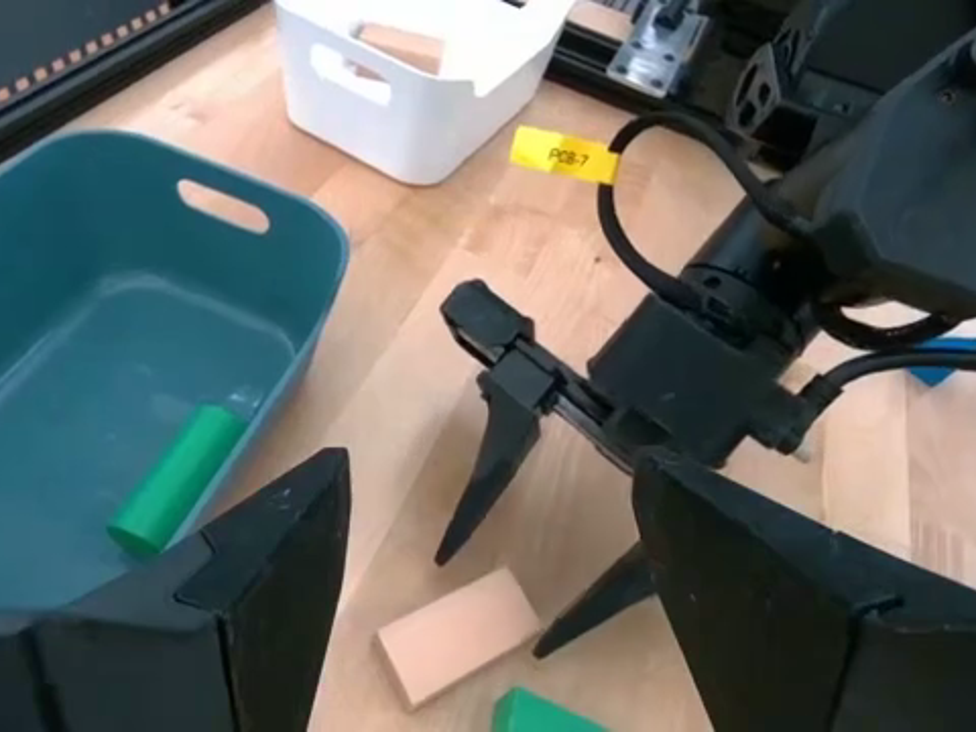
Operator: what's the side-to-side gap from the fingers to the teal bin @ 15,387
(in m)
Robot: Left by 0.193 m.
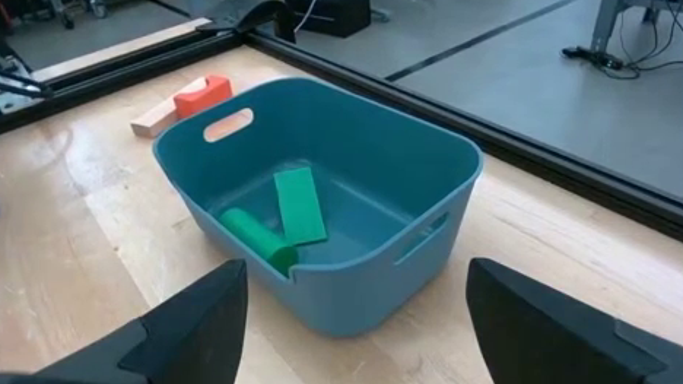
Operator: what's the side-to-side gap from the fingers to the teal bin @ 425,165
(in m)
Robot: Right by 0.068 m.
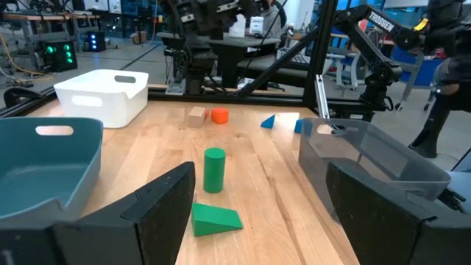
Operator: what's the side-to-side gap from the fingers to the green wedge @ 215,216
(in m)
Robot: Left by 0.037 m.
